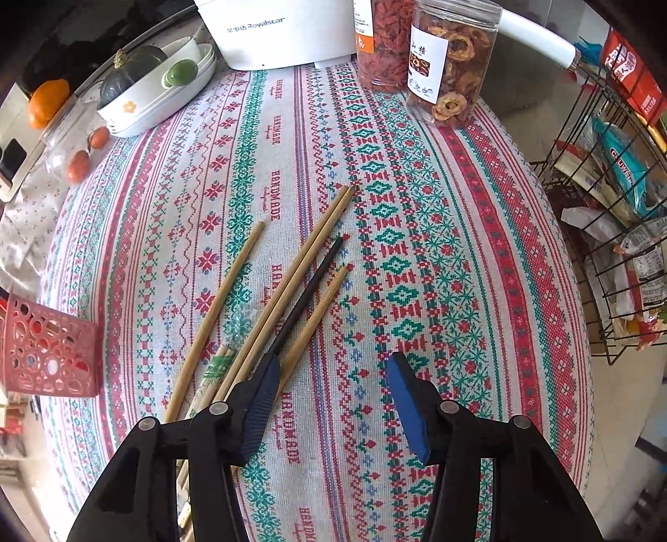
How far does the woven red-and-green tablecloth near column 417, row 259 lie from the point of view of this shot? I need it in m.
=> 0.136
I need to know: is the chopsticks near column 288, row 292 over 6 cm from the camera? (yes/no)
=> yes
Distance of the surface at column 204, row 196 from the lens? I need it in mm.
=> 165
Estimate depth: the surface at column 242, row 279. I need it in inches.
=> 5.7
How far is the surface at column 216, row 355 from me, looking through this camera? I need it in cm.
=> 13.1
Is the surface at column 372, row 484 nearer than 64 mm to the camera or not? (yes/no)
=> no
